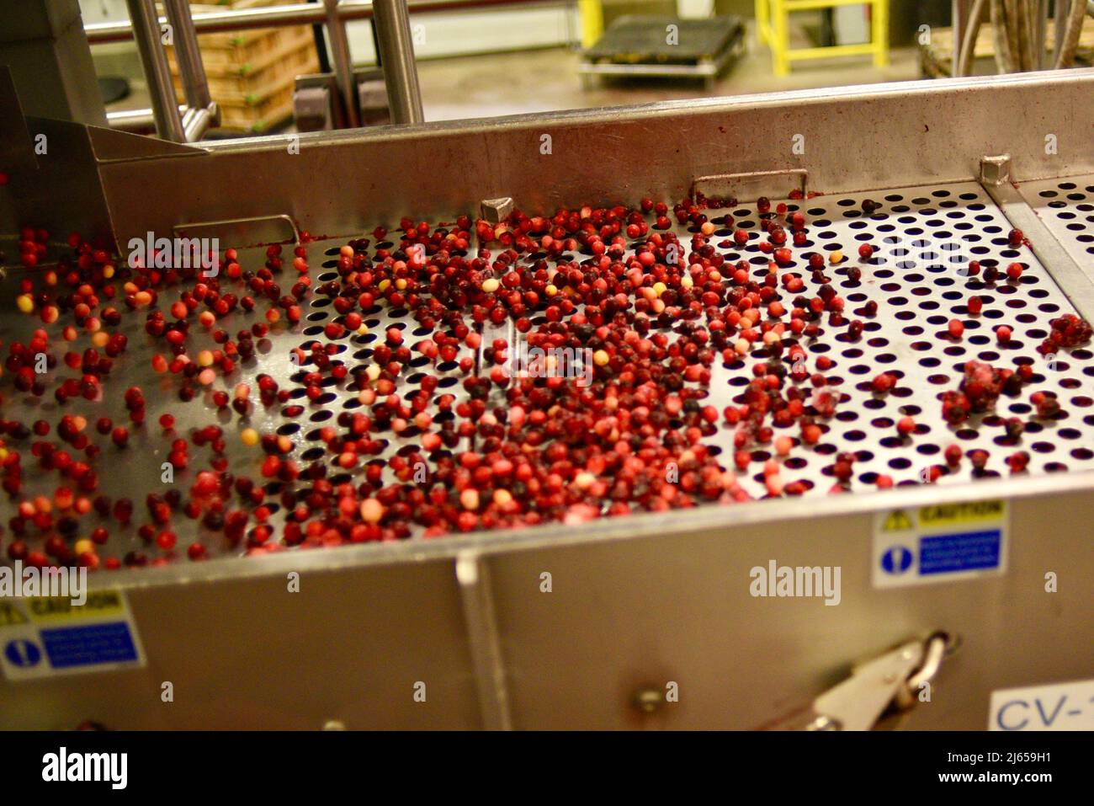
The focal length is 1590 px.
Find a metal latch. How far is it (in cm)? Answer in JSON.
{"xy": [872, 690], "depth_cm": 118.7}
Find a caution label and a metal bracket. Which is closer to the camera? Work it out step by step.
Caution label: at (940, 543), depth ≈ 114.7 cm
Metal bracket: at (751, 185), depth ≈ 172.5 cm
Depths: 114.7 < 172.5
Closer: caution label
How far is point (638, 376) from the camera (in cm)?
145.7
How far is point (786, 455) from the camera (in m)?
1.35
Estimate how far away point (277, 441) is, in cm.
140.9
